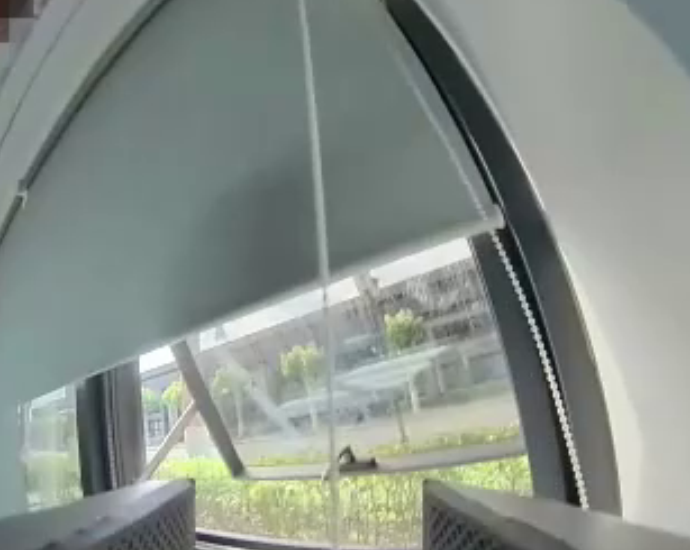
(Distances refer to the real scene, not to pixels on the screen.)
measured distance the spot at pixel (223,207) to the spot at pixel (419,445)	593 mm
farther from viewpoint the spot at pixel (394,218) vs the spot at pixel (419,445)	the spot at pixel (419,445)
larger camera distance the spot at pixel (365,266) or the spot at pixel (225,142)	the spot at pixel (225,142)
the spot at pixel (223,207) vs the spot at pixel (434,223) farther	the spot at pixel (223,207)
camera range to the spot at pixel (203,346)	915 mm
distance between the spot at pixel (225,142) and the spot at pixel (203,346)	605 mm
